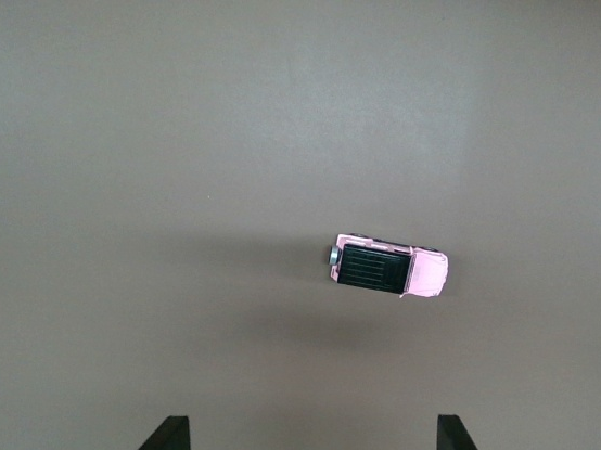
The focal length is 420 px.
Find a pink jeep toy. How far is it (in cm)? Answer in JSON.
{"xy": [367, 262], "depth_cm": 42.8}
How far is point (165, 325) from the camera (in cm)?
48.7
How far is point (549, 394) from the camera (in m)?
0.52
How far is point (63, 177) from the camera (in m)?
0.45
